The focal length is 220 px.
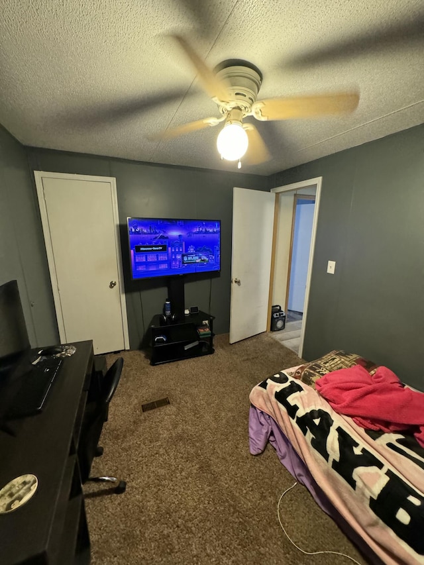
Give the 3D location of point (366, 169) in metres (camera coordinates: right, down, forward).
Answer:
(1.39, -1.01, 1.97)

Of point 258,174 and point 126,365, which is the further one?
point 258,174

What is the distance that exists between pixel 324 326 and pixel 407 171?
159cm

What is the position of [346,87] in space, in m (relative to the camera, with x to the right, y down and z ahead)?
(0.74, -1.08, 1.21)

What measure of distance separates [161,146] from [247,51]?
1.31 m

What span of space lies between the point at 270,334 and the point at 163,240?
7.12 feet

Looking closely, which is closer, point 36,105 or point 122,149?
point 36,105

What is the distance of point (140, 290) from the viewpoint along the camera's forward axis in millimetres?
2805

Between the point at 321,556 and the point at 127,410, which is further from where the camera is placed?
the point at 127,410

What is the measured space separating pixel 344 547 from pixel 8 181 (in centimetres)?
321

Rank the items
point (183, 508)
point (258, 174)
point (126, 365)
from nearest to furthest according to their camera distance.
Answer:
point (183, 508) < point (126, 365) < point (258, 174)

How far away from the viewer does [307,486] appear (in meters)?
1.40

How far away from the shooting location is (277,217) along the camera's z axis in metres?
3.15

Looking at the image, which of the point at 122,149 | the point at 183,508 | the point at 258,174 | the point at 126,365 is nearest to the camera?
the point at 183,508

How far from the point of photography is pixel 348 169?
2.11 meters

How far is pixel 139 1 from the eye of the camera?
771mm

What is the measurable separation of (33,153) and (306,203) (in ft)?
12.9

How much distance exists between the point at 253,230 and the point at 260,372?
1767mm

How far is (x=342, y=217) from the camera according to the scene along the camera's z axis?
86.5 inches

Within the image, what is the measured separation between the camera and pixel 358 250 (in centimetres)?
208

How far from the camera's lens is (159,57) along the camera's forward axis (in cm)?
102

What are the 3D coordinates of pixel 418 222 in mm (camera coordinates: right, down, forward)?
(1578, -456, 1674)

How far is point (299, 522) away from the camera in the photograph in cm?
123
